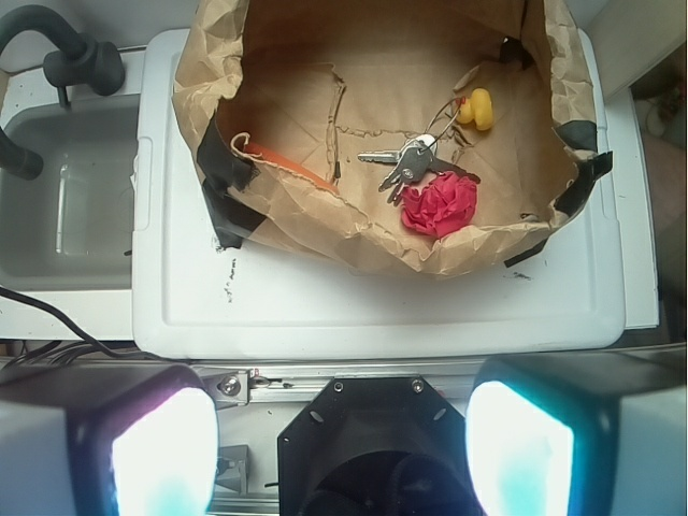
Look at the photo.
**Question:** Tell me how far into the scene the point at (411, 305) sits, measured from the camera. Answer in centimeters.
**Answer:** 28.3 centimeters

**Question:** Point to the paper basket, then give the depth in centimeters.
**Answer:** (312, 210), 17.0 centimeters

